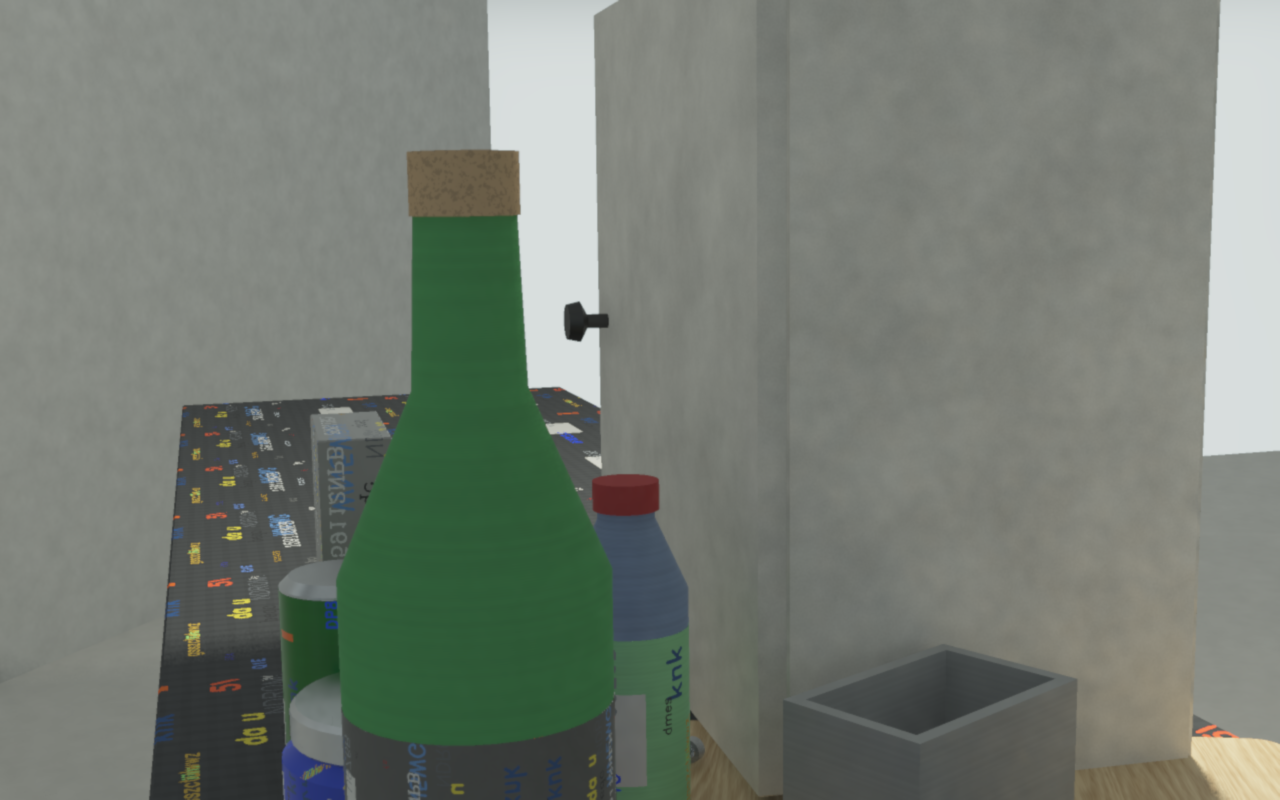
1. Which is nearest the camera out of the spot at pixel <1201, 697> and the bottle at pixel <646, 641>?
the bottle at pixel <646, 641>
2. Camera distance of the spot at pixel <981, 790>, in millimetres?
616 mm
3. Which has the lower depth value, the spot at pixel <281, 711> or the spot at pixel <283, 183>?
the spot at pixel <281, 711>
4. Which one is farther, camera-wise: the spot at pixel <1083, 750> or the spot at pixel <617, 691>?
the spot at pixel <1083, 750>
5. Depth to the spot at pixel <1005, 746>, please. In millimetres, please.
626 mm
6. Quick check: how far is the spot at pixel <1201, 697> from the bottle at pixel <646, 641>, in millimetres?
2861 mm
